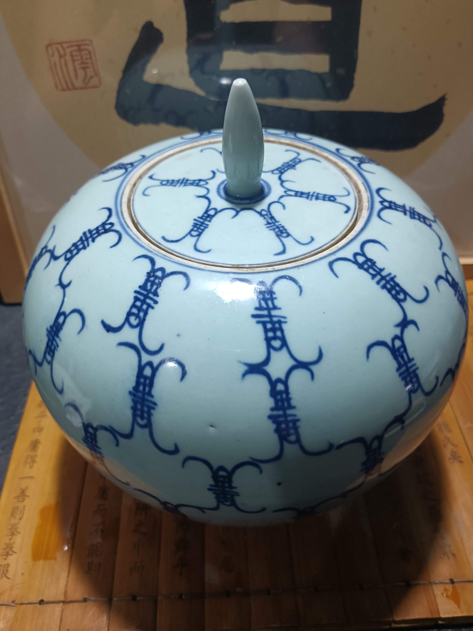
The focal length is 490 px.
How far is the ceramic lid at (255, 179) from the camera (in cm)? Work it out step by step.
Edge pixels: (304, 140), (184, 261)
Real size ≈ 7.7 cm
Size in pixels = √((304 - 184)² + (261 - 140)²) = 170 px
Distance from the camera = focal length × real size / size in pixels = 490 × 7.7 / 170 = 22.2 cm
